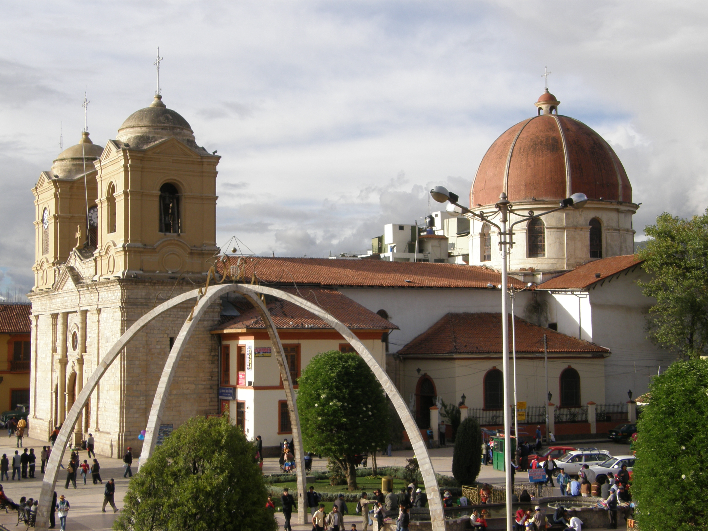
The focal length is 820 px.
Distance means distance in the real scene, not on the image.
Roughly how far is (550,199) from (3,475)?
3095cm

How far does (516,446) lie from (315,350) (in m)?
9.95

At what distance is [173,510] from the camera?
14.6m

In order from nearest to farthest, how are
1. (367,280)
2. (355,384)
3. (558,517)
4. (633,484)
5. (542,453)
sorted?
(633,484)
(558,517)
(355,384)
(542,453)
(367,280)

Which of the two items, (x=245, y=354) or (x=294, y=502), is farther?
(x=245, y=354)

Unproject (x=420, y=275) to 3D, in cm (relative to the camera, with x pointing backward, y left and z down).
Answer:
(-4481, -364, 52)

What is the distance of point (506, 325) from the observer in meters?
17.4

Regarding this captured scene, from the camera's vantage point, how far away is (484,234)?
164ft

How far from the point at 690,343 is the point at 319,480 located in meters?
21.4

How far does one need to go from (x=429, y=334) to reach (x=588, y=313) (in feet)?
28.1

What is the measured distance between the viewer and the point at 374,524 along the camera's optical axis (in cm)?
2155

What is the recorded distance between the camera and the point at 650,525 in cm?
1638

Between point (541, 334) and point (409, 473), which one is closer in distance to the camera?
point (409, 473)

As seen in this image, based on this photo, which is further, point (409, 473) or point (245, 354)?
point (245, 354)

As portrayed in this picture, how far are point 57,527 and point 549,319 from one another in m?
30.1

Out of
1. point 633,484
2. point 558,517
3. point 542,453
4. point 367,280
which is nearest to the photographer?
point 633,484

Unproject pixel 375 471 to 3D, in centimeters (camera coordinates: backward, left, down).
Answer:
(-3055, -81, 766)

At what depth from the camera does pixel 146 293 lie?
35469 mm

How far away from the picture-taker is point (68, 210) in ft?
144

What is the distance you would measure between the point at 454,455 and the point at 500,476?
15.2 feet

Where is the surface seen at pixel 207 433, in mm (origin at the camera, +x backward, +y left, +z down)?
(-15391, 2746, 3142)

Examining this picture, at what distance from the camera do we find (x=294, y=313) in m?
36.8

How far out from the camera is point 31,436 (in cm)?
4372
